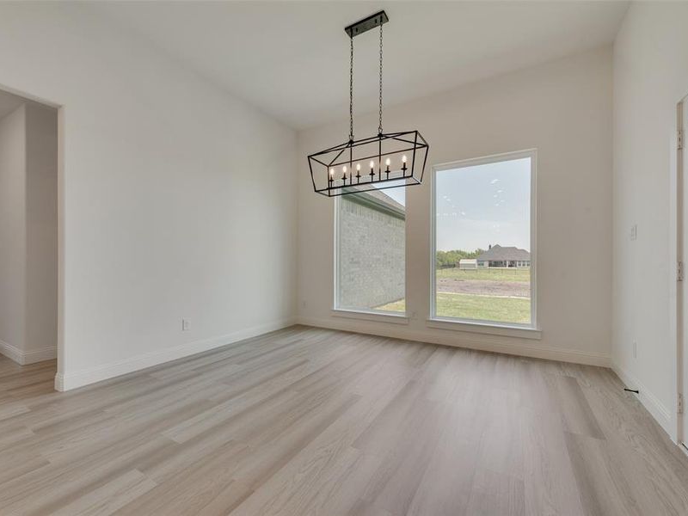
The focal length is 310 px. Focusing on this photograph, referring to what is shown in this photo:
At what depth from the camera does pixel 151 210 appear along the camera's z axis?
318 centimetres

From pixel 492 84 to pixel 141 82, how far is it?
157 inches

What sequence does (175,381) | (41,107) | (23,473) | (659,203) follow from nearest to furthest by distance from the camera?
(23,473) → (659,203) → (175,381) → (41,107)

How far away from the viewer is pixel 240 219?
4236 millimetres

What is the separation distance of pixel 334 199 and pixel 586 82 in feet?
10.8

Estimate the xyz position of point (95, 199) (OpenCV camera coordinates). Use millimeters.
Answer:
(-2294, -542, 2729)

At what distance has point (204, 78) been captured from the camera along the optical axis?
3.74 metres

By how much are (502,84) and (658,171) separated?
2134mm

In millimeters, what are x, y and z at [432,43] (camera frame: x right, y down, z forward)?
(893, -2200, 3204)

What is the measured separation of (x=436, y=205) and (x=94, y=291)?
13.2ft

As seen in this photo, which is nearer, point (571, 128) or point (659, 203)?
point (659, 203)

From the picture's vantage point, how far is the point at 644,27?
252 centimetres

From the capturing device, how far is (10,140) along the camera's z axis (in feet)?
11.4

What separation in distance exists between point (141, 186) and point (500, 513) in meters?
3.75

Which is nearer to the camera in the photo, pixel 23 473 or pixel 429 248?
pixel 23 473

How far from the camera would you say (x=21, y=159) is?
10.9 ft

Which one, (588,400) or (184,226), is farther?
(184,226)

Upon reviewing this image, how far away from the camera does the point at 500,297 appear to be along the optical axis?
12.9 ft

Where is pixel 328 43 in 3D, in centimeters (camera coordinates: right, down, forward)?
(-17, -223, 319)

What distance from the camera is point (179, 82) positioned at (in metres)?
3.45

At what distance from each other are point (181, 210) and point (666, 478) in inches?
170

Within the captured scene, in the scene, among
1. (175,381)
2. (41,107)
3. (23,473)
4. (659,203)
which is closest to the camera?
(23,473)

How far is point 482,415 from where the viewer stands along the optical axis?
227cm
